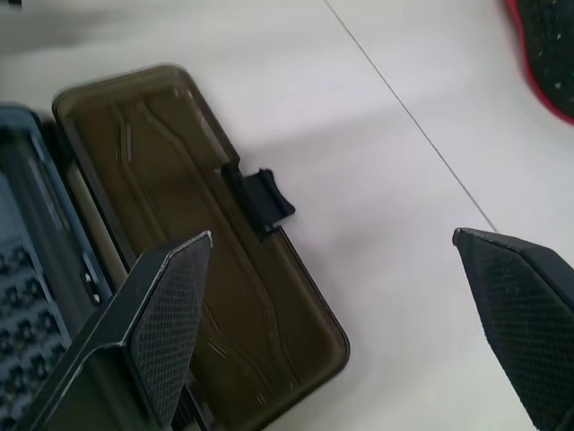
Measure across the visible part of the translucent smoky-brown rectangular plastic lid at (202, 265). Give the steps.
Actual size ≈ 21.6 cm
Endpoints: (94, 84), (288, 407)
Size in pixels = √((288 - 94)² + (407 - 84)²) = 377 px
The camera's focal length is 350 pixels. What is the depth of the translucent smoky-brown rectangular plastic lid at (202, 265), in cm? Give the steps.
Distance = focal length × actual size / size in pixels = 350 × 21.6 / 377 = 20.1 cm
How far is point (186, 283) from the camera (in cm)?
8.3
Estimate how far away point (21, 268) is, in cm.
16.3
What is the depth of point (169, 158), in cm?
20.8
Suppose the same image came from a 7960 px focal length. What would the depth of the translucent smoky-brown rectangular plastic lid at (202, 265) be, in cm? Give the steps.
Distance = focal length × actual size / size in pixels = 7960 × 21.6 / 377 = 456.1 cm
